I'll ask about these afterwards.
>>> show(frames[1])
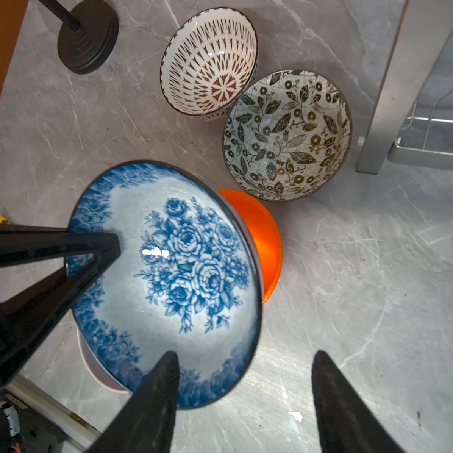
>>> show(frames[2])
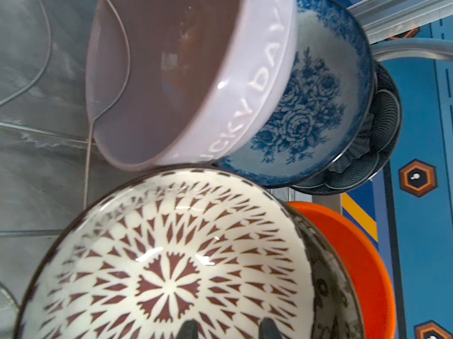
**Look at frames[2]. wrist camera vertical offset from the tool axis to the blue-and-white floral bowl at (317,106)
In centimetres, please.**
up 3.2 centimeters

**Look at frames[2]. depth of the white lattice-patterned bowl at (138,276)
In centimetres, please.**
14.3 centimeters

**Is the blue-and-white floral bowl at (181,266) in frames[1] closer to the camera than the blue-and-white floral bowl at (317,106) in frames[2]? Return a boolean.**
true

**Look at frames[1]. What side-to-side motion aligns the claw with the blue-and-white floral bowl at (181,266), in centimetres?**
left 4.3 centimeters

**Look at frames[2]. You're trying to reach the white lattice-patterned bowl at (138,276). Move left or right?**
left

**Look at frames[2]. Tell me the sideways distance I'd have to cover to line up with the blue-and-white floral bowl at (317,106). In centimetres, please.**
right 6.2 centimeters

